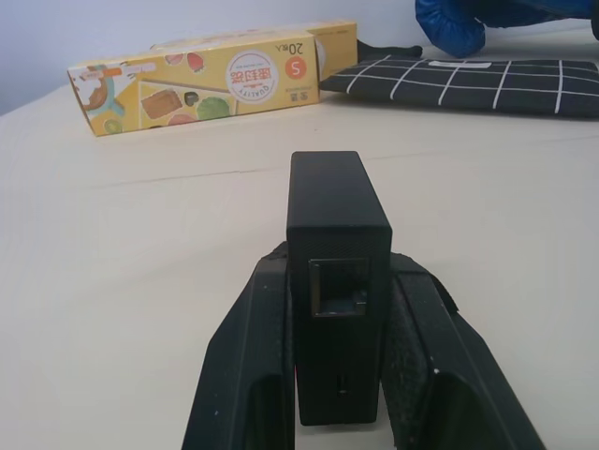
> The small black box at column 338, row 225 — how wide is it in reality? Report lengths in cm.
1.9
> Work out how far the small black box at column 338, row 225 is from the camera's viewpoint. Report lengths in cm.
6.8
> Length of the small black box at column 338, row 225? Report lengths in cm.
7.1
